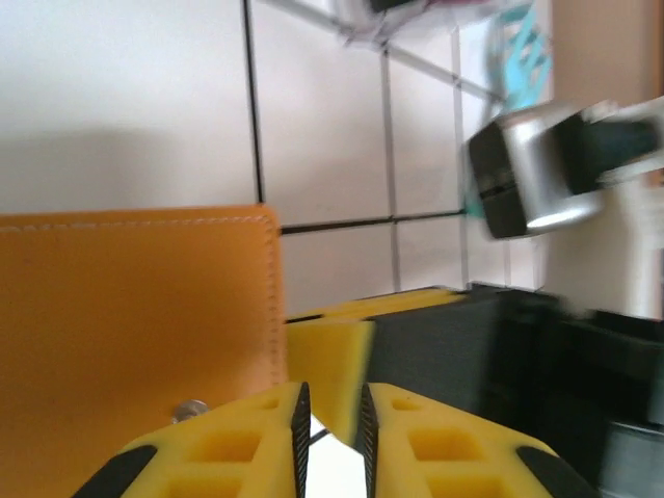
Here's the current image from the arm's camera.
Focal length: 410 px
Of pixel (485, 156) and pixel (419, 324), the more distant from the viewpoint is pixel (485, 156).
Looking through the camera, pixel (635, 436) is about 9 cm away.
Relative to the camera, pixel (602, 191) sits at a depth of 12 cm.
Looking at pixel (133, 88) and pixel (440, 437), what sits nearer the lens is pixel (440, 437).
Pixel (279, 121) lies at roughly 18 cm from the camera.
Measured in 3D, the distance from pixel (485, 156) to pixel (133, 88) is 12 cm.
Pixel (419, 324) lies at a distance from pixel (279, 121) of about 11 cm.
